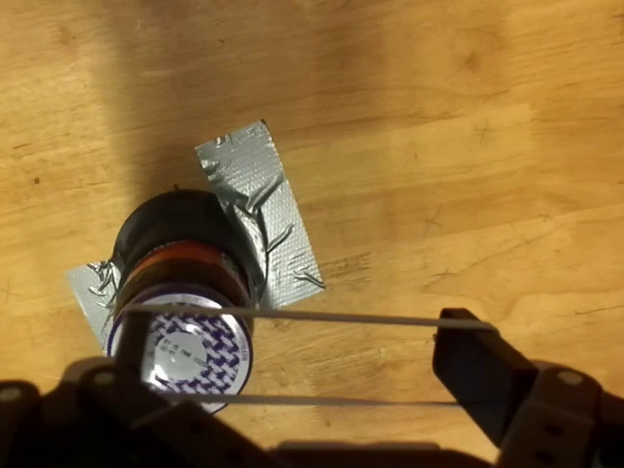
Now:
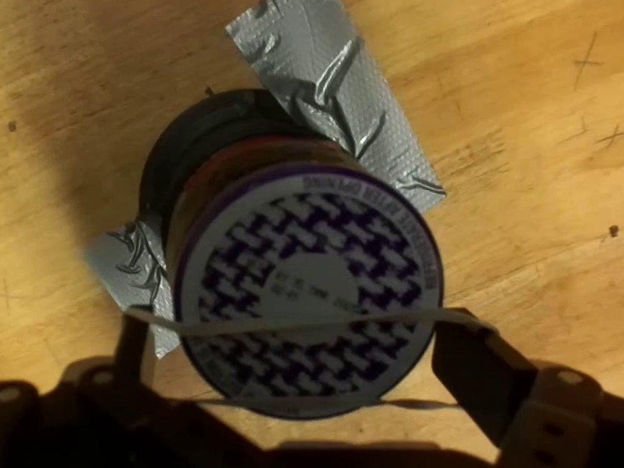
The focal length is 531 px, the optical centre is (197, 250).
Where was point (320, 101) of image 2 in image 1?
[249, 210]
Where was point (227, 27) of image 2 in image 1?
[196, 148]
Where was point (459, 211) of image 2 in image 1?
[332, 301]
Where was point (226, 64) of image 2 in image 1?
[191, 171]
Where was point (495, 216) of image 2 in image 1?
[356, 310]
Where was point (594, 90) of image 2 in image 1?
[435, 242]
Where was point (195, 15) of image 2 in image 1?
[176, 136]
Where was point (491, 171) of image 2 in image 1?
[358, 279]
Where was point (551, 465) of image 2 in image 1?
on the gripper
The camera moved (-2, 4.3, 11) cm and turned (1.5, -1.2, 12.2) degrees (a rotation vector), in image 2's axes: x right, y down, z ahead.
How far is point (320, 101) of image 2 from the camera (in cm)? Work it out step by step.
Same point in image 1: (249, 210)
Lens distortion: small
With the camera's turn undone = (249, 210) rotated by (-1.5, 1.2, -12.2) degrees = (252, 213)
Shift in y = 213 - 101 = 112 px
Pixels from centre = 213 - 250 = -37 px
Depth = (focal length · move down - pixels from centre · move ahead) / shift = (531 · 4.3 - (-37) · 11) / 112 = (2283.3 - (-407)) / 112 = 2690.3 / 112 = 24.0 cm
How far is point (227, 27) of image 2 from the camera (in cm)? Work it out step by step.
Same point in image 1: (196, 148)
Lens distortion: small
With the camera's turn undone = (196, 148) rotated by (-1.5, 1.2, -12.2) degrees = (187, 164)
Shift in y = 164 - 27 = 137 px
Pixels from centre = 164 - 250 = -86 px
Depth = (focal length · move down - pixels from centre · move ahead) / shift = (531 · 4.3 - (-86) · 11) / 137 = (2283.3 - (-946)) / 137 = 3229.3 / 137 = 23.6 cm
